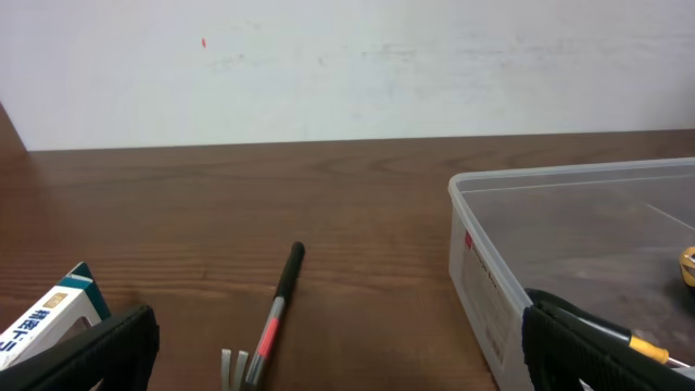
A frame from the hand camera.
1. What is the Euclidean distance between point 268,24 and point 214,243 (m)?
About 0.323 m.
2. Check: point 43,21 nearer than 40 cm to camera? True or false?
False
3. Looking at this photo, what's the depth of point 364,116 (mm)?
About 579 mm.
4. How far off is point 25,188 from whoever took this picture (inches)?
Close to 20.0 in.
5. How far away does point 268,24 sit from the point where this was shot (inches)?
It's roughly 19.9 in from the lens.
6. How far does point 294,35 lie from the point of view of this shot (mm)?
Estimated at 513 mm.
